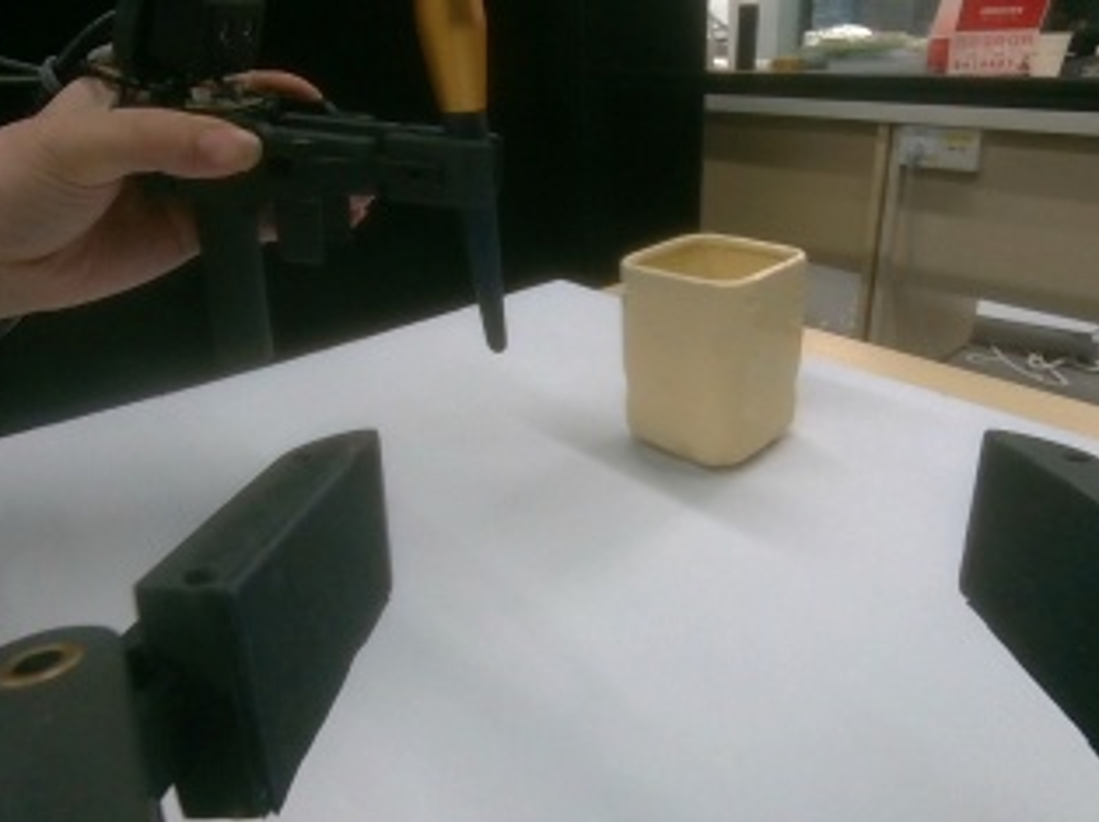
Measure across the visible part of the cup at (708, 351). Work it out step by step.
Physical size ≈ 9.6 cm
Opposite edges: (624, 351), (799, 351)
Size in the image = 799 − 624 = 175 px
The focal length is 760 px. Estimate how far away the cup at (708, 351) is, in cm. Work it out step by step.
Distance = focal length × physical size ÷ size in the image = 760 × 9.6 ÷ 175 = 41.7 cm
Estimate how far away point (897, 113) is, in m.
1.509
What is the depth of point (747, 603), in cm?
32.8
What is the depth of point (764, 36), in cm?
186.3
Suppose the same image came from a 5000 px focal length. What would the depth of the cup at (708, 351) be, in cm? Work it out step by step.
Distance = focal length × physical size ÷ size in the image = 5000 × 9.6 ÷ 175 = 274.3 cm
